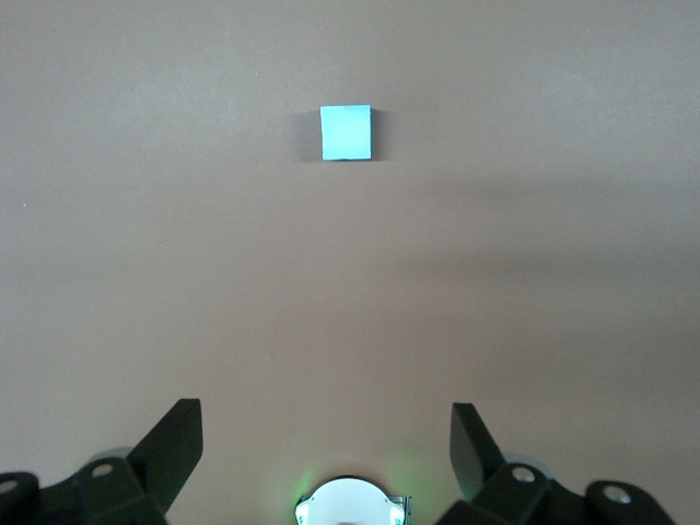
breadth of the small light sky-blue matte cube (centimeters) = 5.7
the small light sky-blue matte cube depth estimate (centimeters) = 50.1
